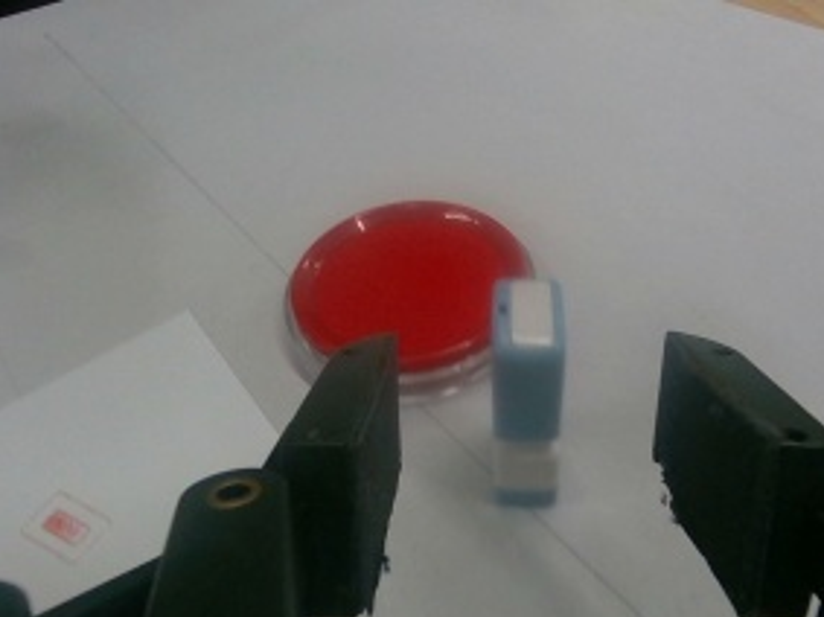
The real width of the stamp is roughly 14 millimetres.
